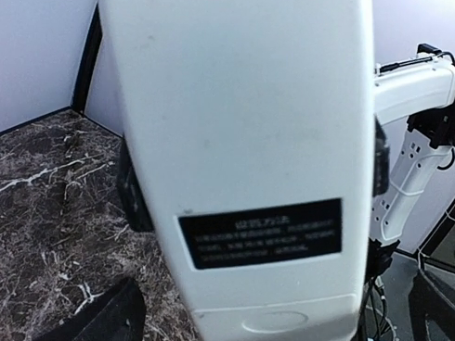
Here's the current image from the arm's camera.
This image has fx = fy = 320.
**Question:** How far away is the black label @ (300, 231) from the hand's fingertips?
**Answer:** Estimated at 3.9 cm.

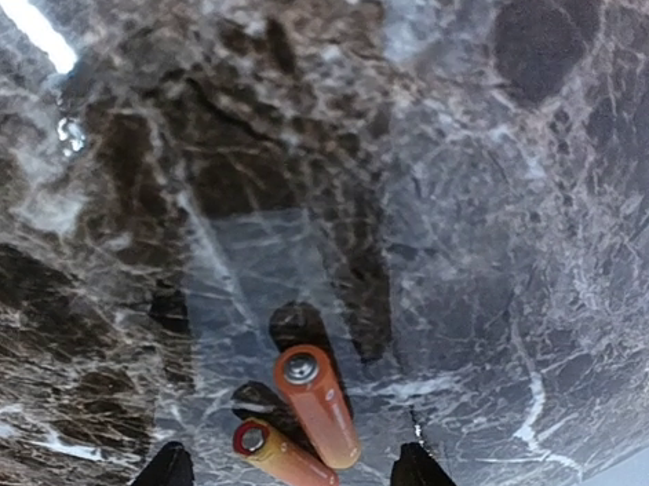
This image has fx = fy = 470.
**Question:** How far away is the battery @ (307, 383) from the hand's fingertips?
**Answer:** Estimated at 3.0 cm.

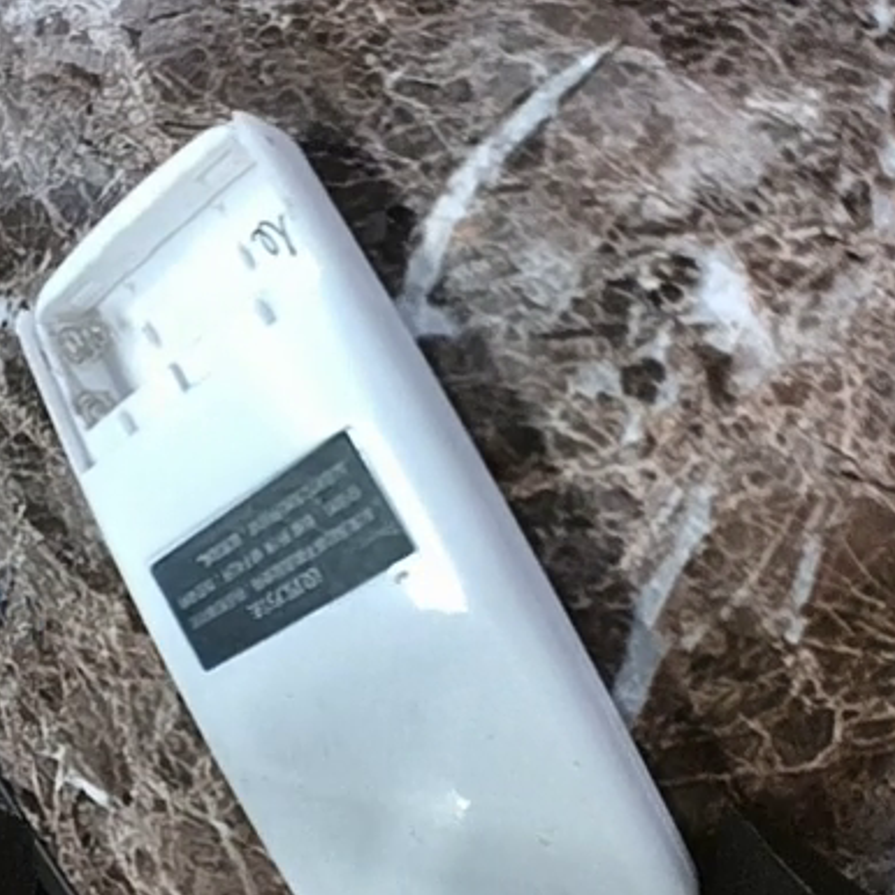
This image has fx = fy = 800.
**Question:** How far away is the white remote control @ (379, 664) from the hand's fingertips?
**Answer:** Estimated at 2.7 cm.

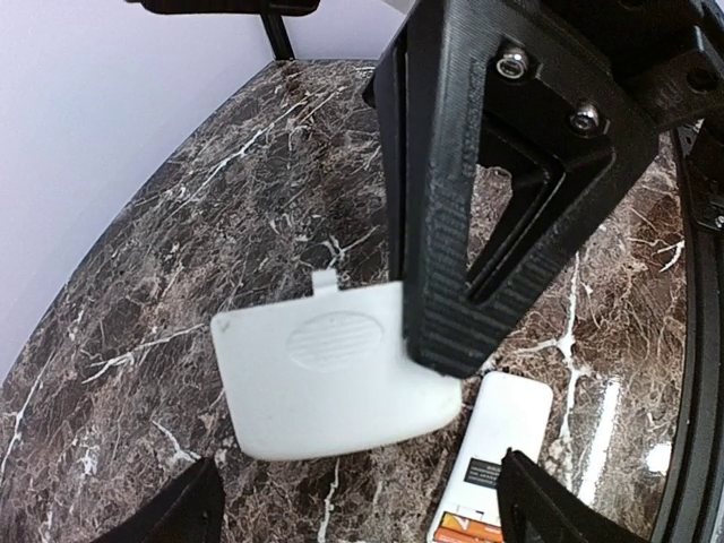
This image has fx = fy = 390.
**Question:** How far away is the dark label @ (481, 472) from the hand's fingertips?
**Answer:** Estimated at 17.0 cm.

